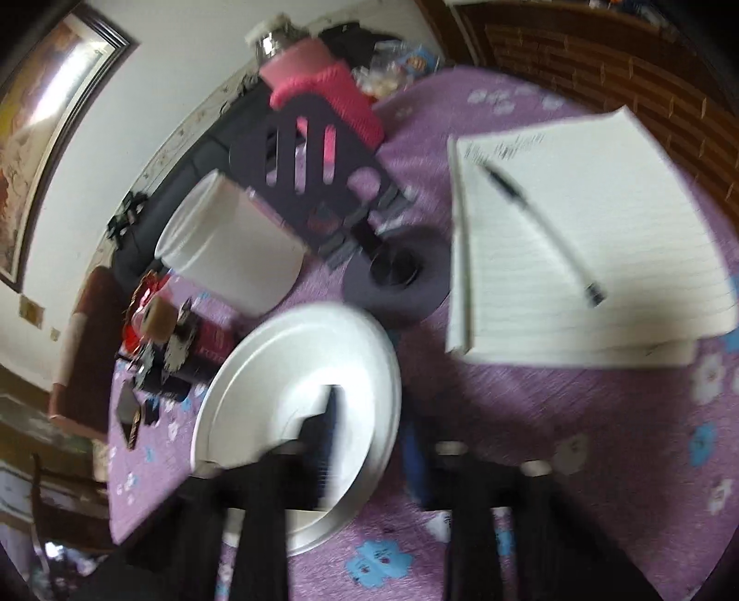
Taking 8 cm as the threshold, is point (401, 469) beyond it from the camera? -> Yes.
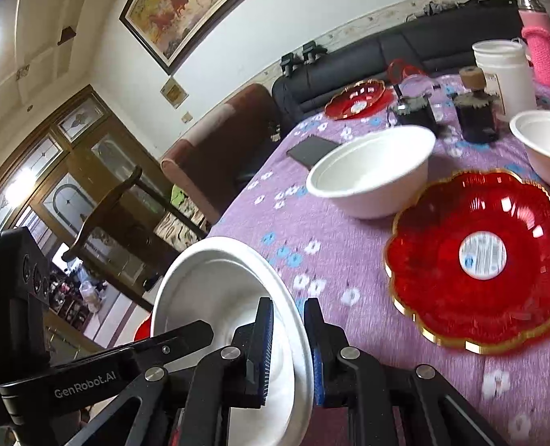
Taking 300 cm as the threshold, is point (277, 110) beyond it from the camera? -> No.
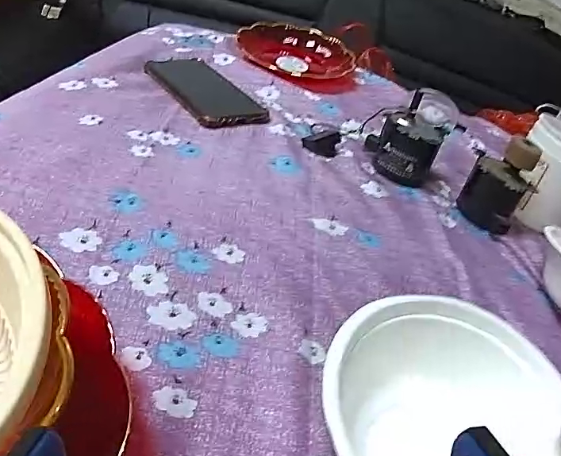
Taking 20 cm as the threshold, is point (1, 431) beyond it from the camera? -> No.
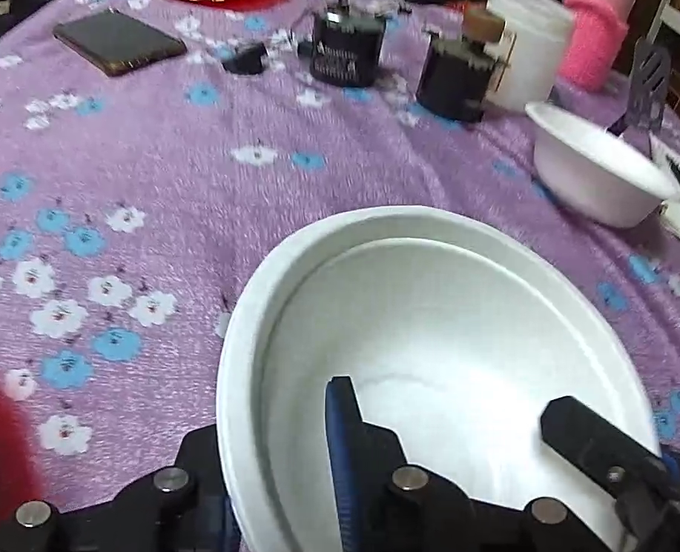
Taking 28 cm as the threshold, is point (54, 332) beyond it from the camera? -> No.
